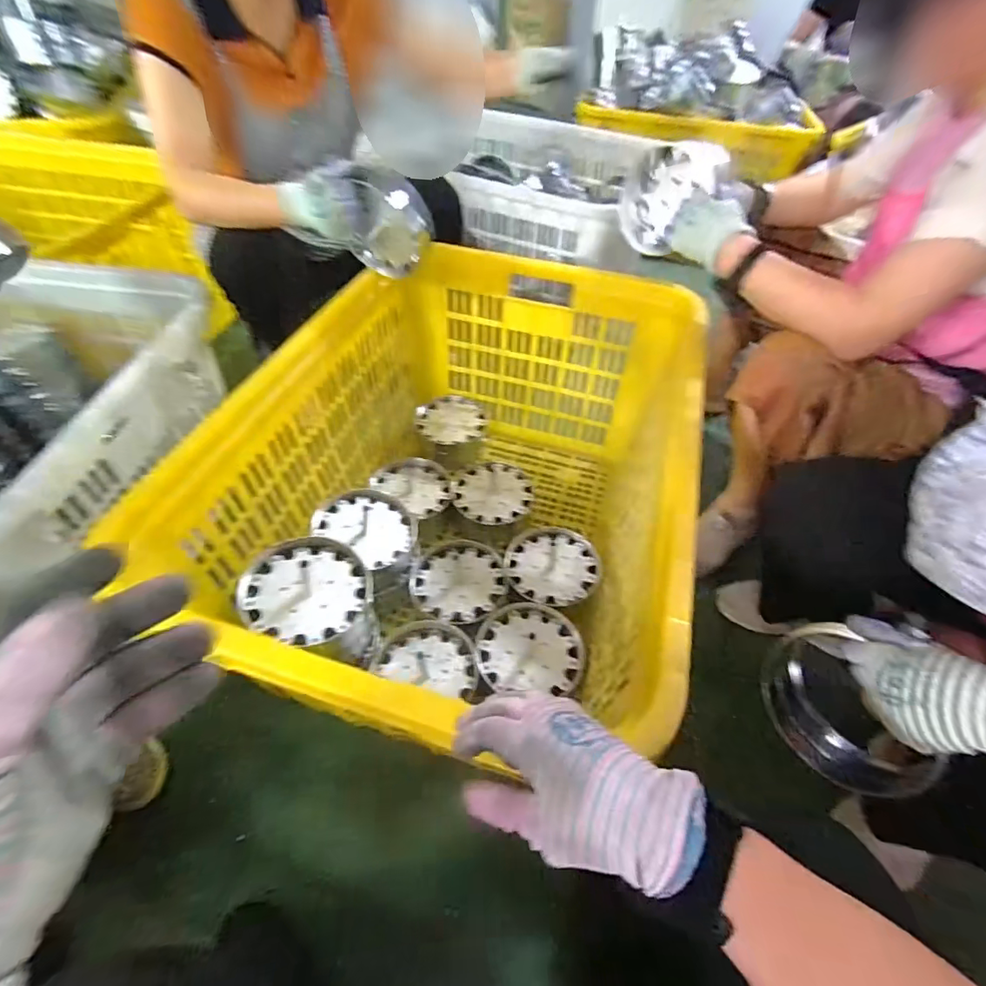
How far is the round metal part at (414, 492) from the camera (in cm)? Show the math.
Edges: (368, 484), (450, 484)
Actual size ≈ 16.1 cm
Apparent size = 450 − 368 = 82 px
Focal length ≈ 490 px
Depth = focal length × actual size ÷ apparent size = 490 × 16.1 ÷ 82 = 96.2 cm
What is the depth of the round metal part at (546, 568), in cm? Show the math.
Edges: (503, 568), (601, 568)
Actual size ≈ 17.1 cm
Apparent size = 601 − 503 = 98 px
Depth = focal length × actual size ÷ apparent size = 490 × 17.1 ÷ 98 = 85.5 cm
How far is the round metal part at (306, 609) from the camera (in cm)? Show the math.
Edges: (234, 601), (373, 601)
Actual size ≈ 19.7 cm
Apparent size = 373 − 234 = 139 px
Depth = focal length × actual size ÷ apparent size = 490 × 19.7 ÷ 139 = 69.4 cm
